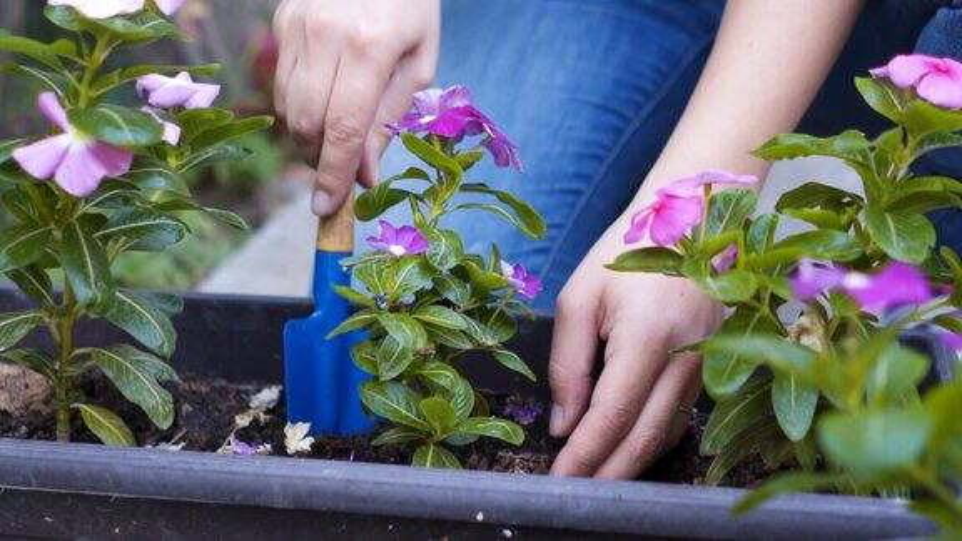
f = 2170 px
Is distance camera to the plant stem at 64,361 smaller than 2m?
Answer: Yes
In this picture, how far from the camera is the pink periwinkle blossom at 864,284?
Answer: 0.89m
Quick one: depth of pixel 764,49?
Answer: 1.35m
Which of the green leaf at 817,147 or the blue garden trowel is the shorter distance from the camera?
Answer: The green leaf
